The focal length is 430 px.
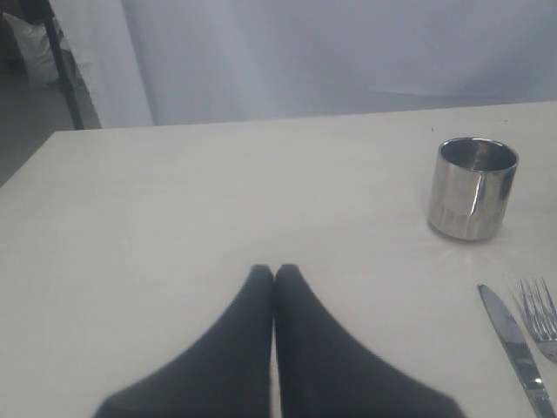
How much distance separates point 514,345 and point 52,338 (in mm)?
355

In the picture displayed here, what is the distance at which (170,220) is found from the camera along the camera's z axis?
473 millimetres

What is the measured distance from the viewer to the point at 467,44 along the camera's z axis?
2.552ft

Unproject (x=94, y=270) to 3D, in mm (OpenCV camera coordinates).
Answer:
(-175, 77, 413)

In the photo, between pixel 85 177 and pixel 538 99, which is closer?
pixel 85 177

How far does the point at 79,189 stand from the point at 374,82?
1.848ft

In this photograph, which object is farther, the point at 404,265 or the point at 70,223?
the point at 70,223

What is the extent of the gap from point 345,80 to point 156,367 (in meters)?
0.654

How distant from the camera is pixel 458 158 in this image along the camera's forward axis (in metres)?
0.426

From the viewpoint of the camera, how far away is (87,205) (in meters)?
0.510

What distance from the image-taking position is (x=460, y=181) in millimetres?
379

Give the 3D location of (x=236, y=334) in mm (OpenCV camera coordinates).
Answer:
(-7, 26, 78)

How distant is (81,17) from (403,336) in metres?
0.713

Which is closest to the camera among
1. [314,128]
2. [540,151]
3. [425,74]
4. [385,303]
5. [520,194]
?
[385,303]

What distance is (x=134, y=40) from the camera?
0.781 metres

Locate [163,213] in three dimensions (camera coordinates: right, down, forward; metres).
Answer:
(-0.129, 0.027, 0.485)

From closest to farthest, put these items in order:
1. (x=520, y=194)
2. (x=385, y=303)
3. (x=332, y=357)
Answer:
1. (x=332, y=357)
2. (x=385, y=303)
3. (x=520, y=194)

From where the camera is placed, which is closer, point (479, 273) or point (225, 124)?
point (479, 273)

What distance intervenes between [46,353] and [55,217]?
0.646 ft

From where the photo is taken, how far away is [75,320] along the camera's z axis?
0.365 meters

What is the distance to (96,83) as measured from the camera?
79.3 centimetres

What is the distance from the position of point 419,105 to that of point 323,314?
83.5cm

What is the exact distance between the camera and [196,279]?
1.286 feet
